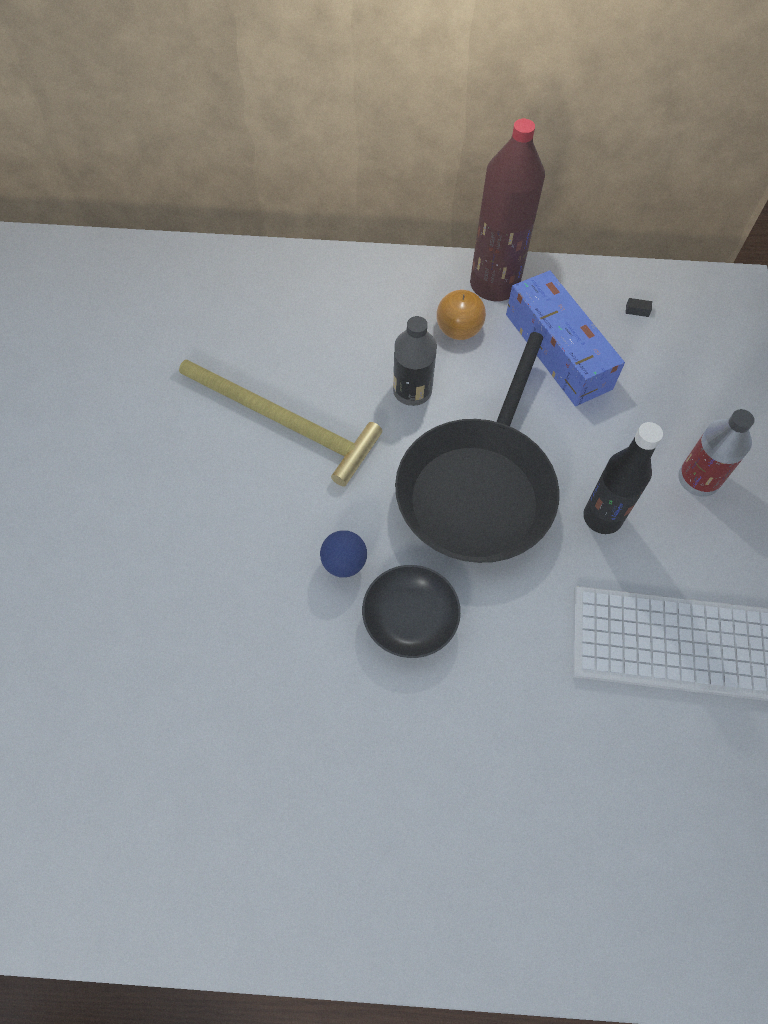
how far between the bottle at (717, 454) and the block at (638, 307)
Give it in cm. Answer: 36.2 cm
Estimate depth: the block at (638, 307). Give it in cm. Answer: 136.0 cm
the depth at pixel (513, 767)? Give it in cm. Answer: 103.0 cm
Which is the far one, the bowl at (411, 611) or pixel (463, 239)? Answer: Pixel (463, 239)
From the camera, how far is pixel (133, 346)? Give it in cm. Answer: 133.3 cm
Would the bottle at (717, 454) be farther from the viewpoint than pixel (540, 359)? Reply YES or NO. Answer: NO
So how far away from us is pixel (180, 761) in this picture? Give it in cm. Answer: 102.8 cm
